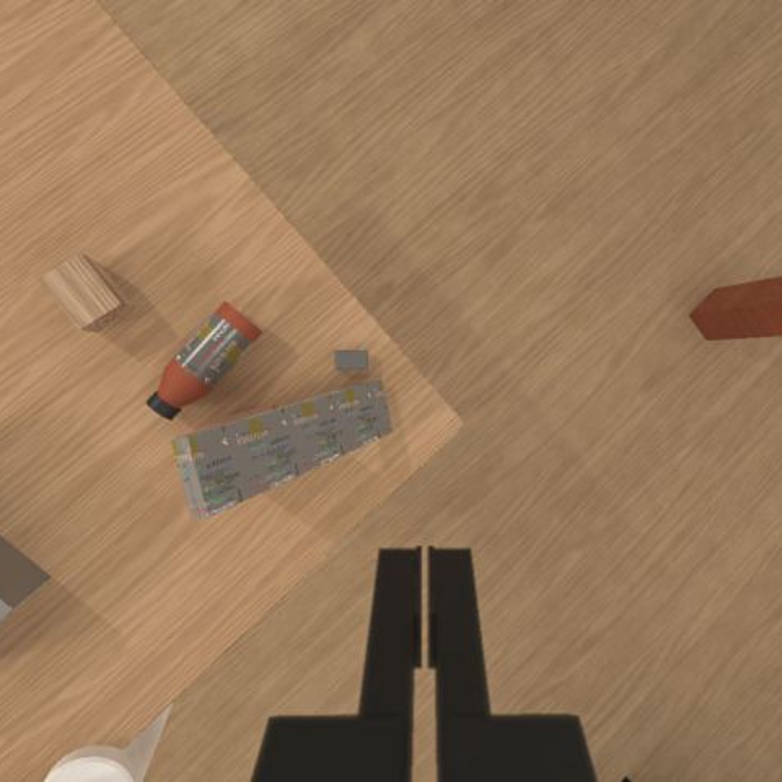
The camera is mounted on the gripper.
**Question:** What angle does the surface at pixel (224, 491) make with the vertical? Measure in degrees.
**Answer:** 44 deg

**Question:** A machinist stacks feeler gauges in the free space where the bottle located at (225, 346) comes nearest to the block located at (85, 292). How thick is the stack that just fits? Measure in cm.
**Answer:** 6.3 centimeters

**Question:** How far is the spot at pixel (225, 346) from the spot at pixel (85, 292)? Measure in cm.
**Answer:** 13.1 centimeters

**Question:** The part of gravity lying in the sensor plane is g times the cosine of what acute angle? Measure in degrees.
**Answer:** 80 deg

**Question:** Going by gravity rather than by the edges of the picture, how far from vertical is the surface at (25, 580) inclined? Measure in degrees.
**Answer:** 0 deg

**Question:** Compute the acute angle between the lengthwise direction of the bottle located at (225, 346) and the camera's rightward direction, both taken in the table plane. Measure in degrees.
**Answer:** 50 deg

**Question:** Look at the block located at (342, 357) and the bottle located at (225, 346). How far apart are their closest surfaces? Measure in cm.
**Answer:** 7.7 centimeters

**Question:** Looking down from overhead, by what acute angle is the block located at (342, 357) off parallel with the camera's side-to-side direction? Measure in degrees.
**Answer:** 1 deg

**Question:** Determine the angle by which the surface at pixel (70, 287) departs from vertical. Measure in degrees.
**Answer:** 90 deg

